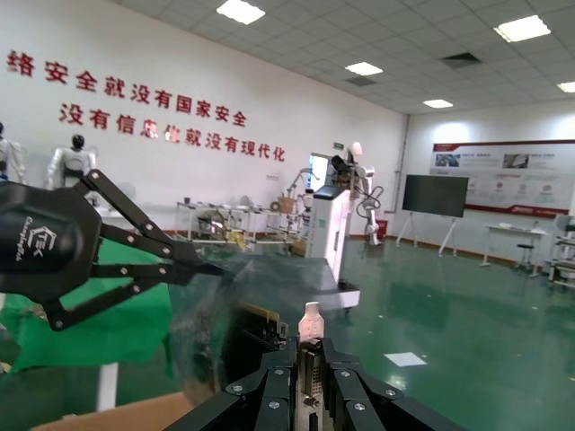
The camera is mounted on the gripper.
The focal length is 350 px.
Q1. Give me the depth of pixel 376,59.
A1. 214.1 in.

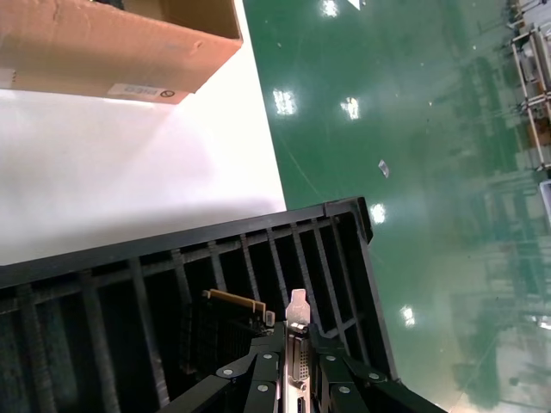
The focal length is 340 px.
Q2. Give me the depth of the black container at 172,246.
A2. 11.3 in.

